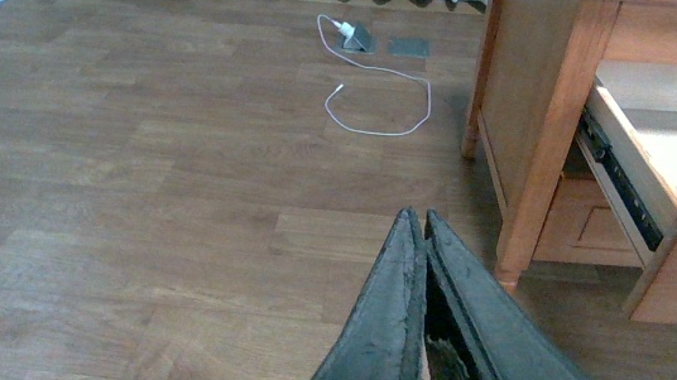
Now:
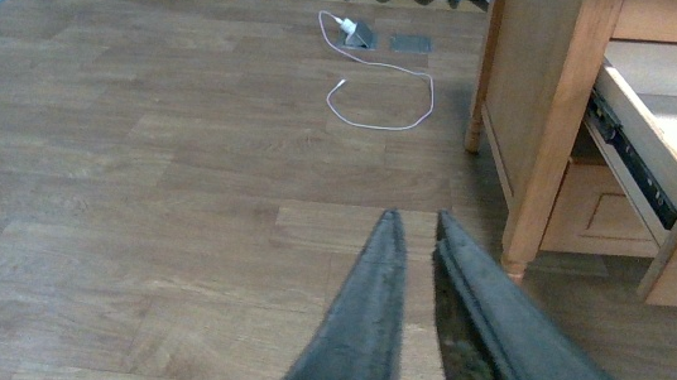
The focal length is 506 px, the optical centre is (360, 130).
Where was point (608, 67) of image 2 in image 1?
[598, 87]
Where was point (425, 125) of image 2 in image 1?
[422, 131]
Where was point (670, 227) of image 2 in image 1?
[654, 249]
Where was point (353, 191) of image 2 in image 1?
[351, 197]
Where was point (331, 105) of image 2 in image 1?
[329, 110]
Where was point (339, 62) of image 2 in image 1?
[337, 66]
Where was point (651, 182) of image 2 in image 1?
[637, 203]
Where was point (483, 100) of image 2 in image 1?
[479, 108]
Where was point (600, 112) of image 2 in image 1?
[591, 131]
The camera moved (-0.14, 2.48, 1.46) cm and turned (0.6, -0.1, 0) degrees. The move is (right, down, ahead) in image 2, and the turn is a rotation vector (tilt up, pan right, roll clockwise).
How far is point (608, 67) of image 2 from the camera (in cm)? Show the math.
Match in image 1: (598, 87)
Lens distortion: small
With the camera's turn undone = (598, 87) rotated by (-0.6, 0.1, 0) degrees = (599, 92)
Shift in y = 92 - 67 = 25 px
Pixels from centre = 92 - 130 = -38 px
Depth = (focal length * move down - pixels from centre * move ahead) / shift = (506 * 2.48 - (-38) * 1.46) / 25 = (1254.88 - (-55.48)) / 25 = 1310.36 / 25 = 52.4 cm
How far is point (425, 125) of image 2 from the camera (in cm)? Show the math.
Match in image 1: (422, 131)
Lens distortion: small
With the camera's turn undone = (422, 131) rotated by (-0.6, 0.1, 0) degrees = (423, 136)
Shift in y = 136 - 125 = 11 px
Pixels from centre = 136 - 130 = 6 px
Depth = (focal length * move down - pixels from centre * move ahead) / shift = (506 * 2.48 - 6 * 1.46) / 11 = (1254.88 - 8.76) / 11 = 1246.12 / 11 = 113.3 cm
